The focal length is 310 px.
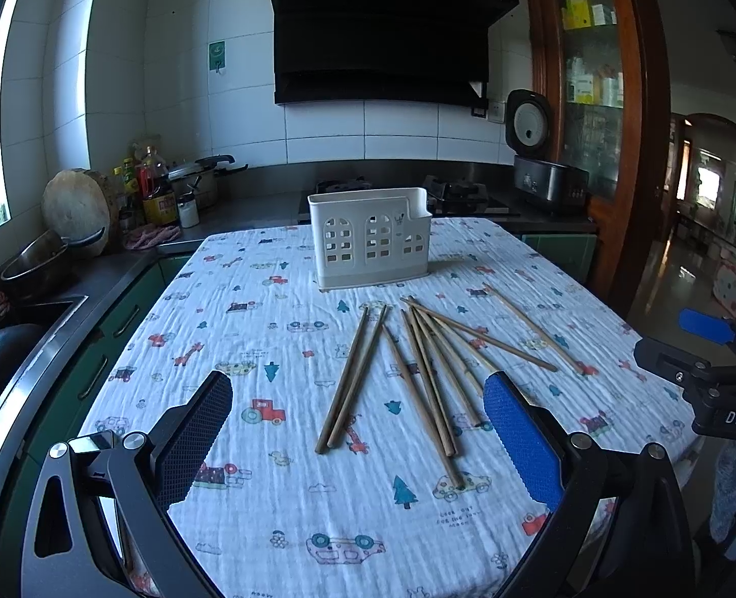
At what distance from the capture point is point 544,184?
1005 mm

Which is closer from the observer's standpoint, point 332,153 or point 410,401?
point 410,401

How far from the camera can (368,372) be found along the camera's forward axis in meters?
0.35

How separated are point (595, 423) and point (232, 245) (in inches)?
30.13

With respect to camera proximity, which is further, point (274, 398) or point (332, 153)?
point (332, 153)

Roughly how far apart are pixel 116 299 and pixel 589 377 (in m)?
0.94

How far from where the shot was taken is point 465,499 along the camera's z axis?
0.691 ft

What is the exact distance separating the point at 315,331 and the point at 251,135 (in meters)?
1.09

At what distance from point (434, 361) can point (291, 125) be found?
1168 millimetres

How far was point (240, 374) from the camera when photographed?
1.114ft

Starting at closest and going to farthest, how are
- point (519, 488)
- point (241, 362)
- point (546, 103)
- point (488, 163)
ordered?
point (519, 488) < point (241, 362) < point (546, 103) < point (488, 163)

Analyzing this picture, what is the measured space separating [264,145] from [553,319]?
1.23m

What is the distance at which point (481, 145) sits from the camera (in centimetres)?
128.7

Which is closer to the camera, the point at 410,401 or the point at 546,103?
the point at 410,401

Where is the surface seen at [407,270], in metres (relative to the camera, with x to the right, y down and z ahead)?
(0.068, -0.048, 0.528)

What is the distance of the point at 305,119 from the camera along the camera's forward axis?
3.690 feet

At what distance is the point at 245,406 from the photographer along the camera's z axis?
29.9 cm

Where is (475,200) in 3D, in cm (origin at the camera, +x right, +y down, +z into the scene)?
(40.8, -36.5, 108.9)

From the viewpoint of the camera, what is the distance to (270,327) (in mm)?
420

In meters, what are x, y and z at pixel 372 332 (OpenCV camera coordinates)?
(0.006, 0.044, 0.404)

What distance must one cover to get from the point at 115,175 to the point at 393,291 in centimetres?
104.9

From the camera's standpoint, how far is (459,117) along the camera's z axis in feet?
3.95

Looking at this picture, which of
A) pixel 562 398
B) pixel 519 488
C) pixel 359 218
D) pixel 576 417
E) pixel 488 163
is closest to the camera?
pixel 519 488
